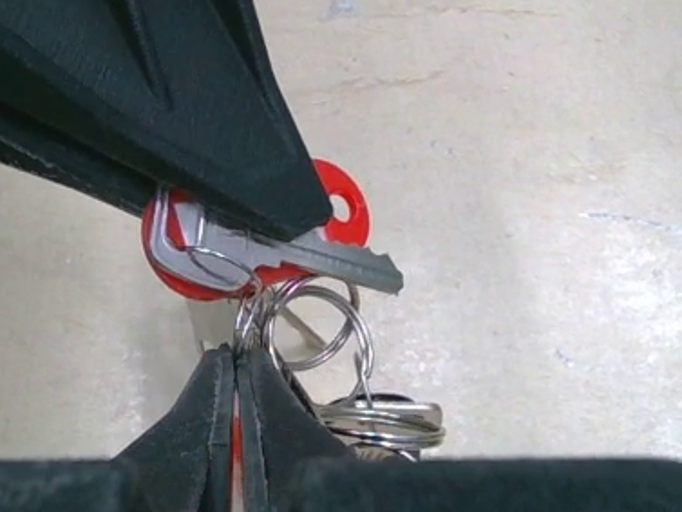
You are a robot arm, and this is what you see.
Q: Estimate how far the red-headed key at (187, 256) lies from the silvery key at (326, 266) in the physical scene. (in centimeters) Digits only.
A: 2.8
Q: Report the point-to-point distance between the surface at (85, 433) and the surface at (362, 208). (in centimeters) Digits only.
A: 15.7
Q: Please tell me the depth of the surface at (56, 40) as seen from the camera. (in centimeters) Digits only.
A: 12.0
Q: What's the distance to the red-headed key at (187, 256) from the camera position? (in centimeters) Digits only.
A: 13.0
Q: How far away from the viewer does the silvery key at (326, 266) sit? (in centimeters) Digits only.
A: 14.5
